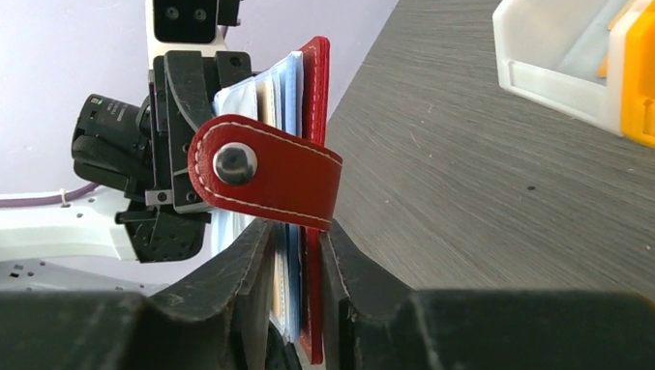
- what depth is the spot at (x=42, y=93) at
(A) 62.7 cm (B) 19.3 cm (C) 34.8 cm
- (A) 62.7 cm
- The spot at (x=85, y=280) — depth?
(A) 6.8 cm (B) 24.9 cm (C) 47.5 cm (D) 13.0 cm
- (C) 47.5 cm
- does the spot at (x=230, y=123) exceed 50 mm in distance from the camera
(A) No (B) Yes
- (B) Yes
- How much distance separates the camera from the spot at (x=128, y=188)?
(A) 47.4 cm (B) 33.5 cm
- (B) 33.5 cm
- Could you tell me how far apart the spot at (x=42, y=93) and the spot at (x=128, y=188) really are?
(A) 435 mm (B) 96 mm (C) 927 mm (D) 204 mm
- (A) 435 mm
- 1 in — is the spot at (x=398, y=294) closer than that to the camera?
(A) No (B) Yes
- (A) No
